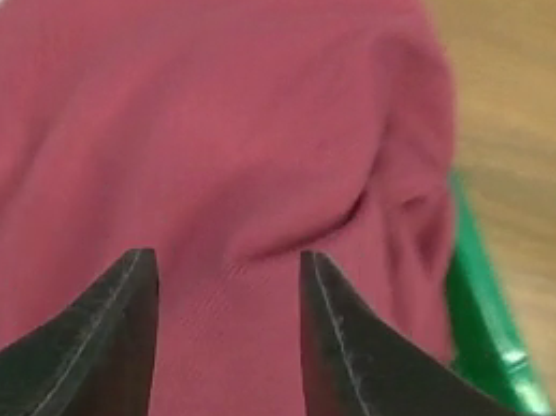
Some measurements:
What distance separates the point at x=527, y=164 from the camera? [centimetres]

38.3cm

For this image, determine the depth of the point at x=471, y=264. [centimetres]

31.0cm

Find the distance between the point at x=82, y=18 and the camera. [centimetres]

26.6cm

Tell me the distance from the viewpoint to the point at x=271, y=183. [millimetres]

251mm

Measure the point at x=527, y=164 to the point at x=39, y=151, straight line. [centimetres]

22.5cm

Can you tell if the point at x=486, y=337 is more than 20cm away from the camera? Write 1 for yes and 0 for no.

1

